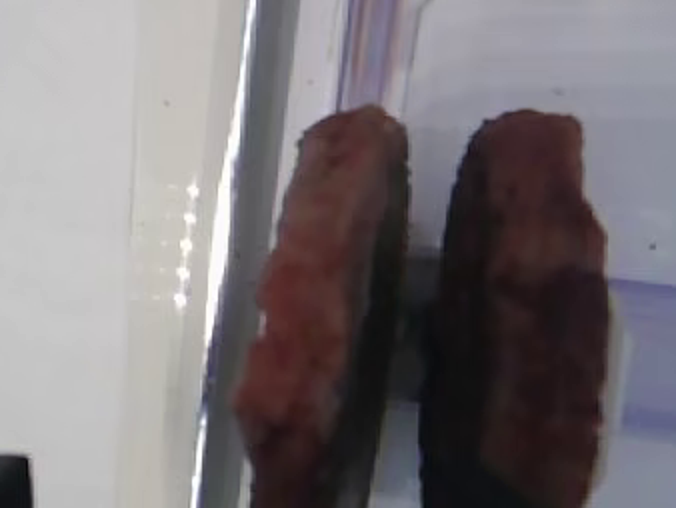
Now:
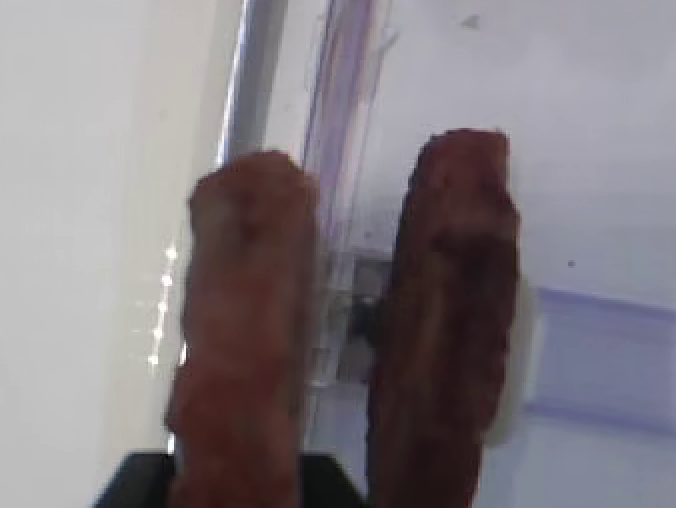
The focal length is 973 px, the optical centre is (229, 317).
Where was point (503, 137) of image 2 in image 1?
[574, 121]
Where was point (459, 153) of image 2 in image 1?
[522, 145]
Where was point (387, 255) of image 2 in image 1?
[434, 252]
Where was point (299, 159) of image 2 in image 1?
hidden
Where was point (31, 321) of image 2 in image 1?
[31, 347]
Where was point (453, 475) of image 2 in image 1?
moved
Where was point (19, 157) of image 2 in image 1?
[4, 161]
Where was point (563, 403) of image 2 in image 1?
[652, 413]
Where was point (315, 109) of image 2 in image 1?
[342, 84]
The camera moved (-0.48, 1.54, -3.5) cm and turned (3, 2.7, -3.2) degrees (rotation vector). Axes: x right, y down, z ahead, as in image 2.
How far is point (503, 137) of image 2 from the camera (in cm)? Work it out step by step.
In image 1: (574, 121)
Lens distortion: small
With the camera's turn undone = (574, 121) rotated by (-3, -2.7, 3.2) degrees = (529, 194)
Disparity in y = 194 - 137 = 57 px
Pixels from centre = 194 - 317 = -123 px
Depth = (focal length * move down - pixels from centre * move ahead) / disparity = (973 * 1.54 - (-123) * (-3.5)) / 57 = (1498.42 - 430.5) / 57 = 1067.92 / 57 = 18.7 cm
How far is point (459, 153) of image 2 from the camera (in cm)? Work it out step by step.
In image 1: (522, 145)
Lens distortion: small
With the camera's turn undone = (522, 145) rotated by (-3, -2.7, 3.2) degrees = (478, 214)
Disparity in y = 214 - 153 = 61 px
Pixels from centre = 214 - 317 = -103 px
Depth = (focal length * move down - pixels from centre * move ahead) / disparity = (973 * 1.54 - (-103) * (-3.5)) / 61 = (1498.42 - 360.5) / 61 = 1137.92 / 61 = 18.7 cm
